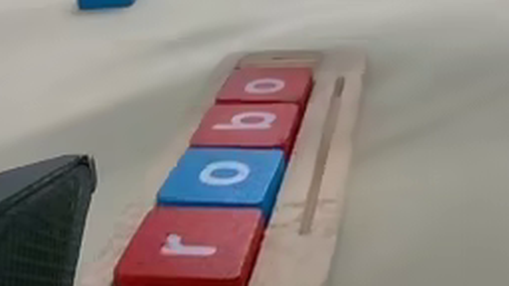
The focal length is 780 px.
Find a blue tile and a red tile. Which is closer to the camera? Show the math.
Blue tile: at (209, 175), depth ≈ 21.8 cm
Red tile: at (187, 253), depth ≈ 18.3 cm
Comparison: 18.3 < 21.8
Closer to the camera: red tile
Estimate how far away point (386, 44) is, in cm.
32.7
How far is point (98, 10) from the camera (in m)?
0.42
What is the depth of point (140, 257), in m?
0.18
